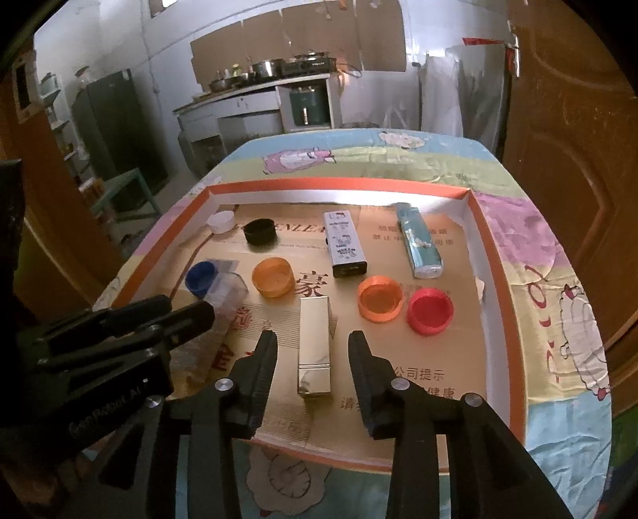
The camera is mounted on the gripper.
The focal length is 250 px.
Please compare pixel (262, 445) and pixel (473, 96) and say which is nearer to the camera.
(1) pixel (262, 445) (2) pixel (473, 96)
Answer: 1
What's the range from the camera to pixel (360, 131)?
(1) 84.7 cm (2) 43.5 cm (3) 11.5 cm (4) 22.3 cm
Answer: 2
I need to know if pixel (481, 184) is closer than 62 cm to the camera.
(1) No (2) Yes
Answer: 2
